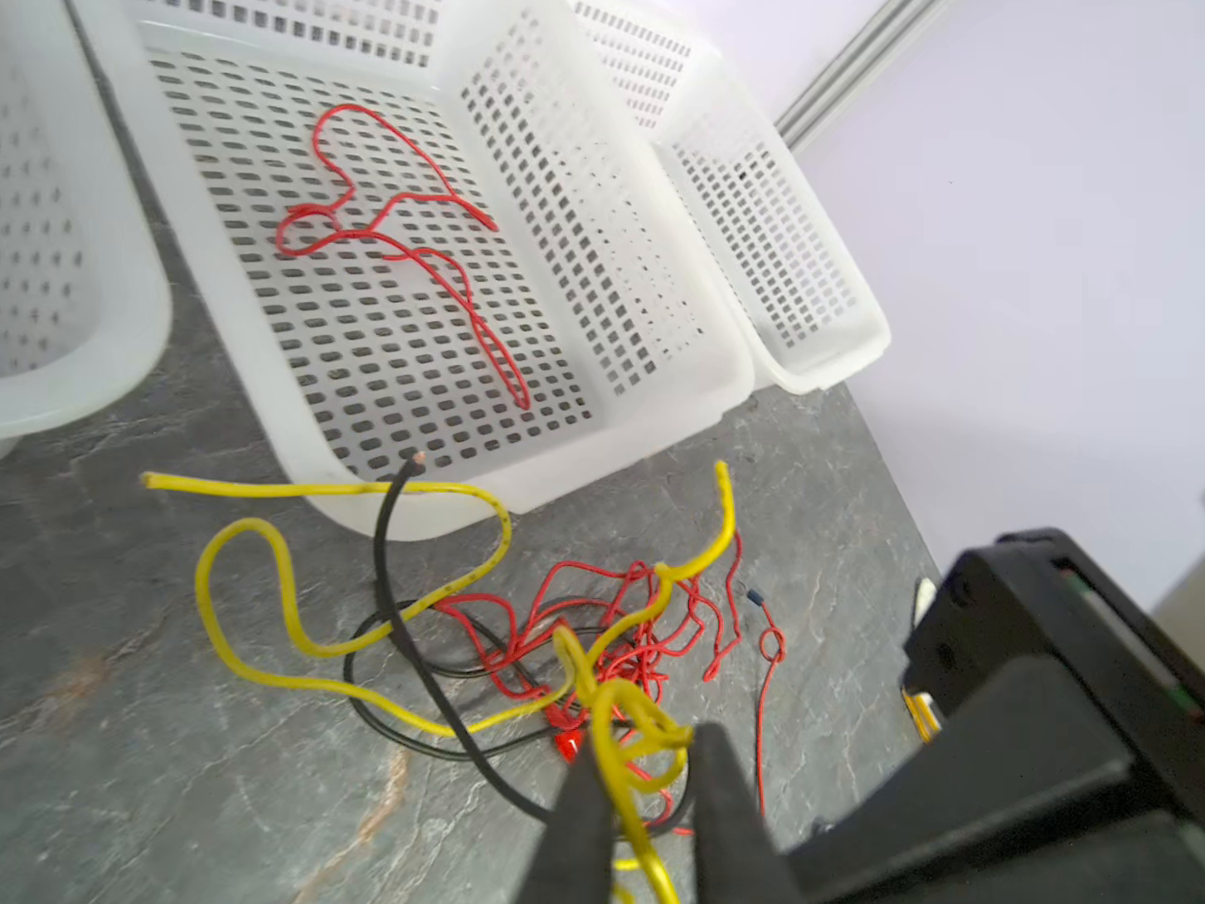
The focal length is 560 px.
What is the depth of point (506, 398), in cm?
34.3
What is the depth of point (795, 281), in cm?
57.5
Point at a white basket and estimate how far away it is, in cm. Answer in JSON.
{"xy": [805, 303], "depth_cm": 57.4}
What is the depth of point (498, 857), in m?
0.25
